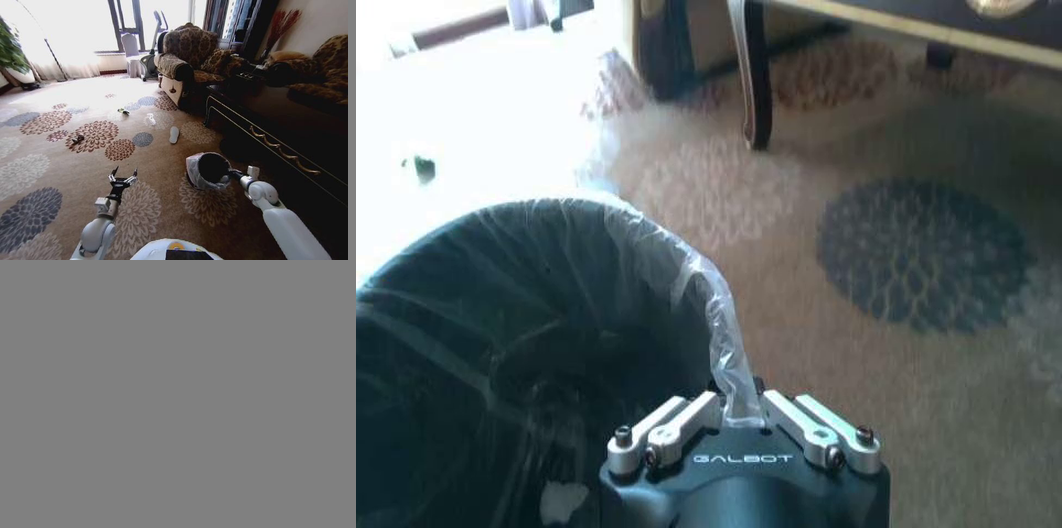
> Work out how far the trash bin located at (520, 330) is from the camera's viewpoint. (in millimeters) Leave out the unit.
242
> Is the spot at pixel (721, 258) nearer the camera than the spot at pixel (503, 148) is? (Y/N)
Y
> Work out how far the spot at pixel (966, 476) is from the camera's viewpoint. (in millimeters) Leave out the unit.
416
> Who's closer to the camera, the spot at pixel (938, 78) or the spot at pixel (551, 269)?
spot at pixel (551, 269)
